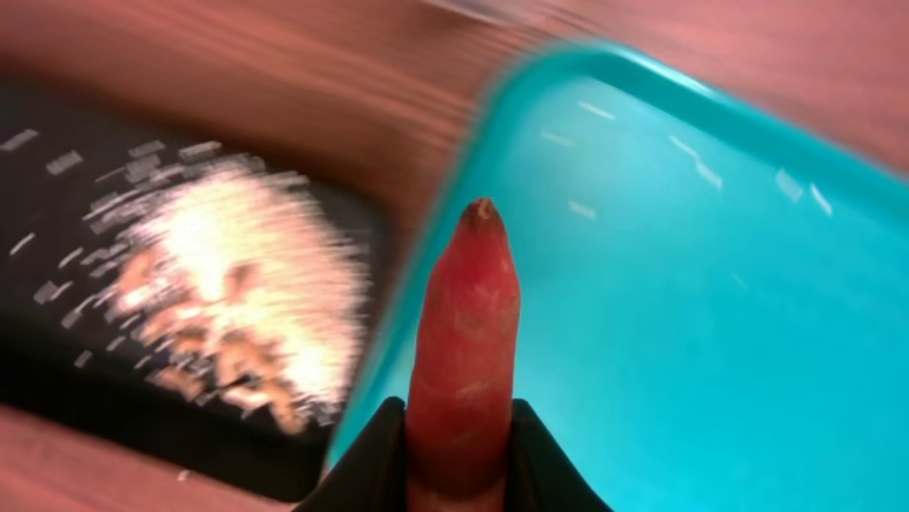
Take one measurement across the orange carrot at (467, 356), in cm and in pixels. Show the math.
True span ≈ 1.8 cm
Edge pixels: (416, 352), (513, 360)
Apparent span = √((513 − 416)² + (360 − 352)²) = 97 px
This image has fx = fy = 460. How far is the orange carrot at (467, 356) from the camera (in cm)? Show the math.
Depth = focal length × true span / apparent span = 460 × 1.8 / 97 = 8.5 cm
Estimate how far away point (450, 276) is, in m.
0.08
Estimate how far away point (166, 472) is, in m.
0.32
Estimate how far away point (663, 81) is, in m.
0.20
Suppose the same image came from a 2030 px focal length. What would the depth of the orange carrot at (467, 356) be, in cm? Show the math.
Depth = focal length × true span / apparent span = 2030 × 1.8 / 97 = 37.7 cm
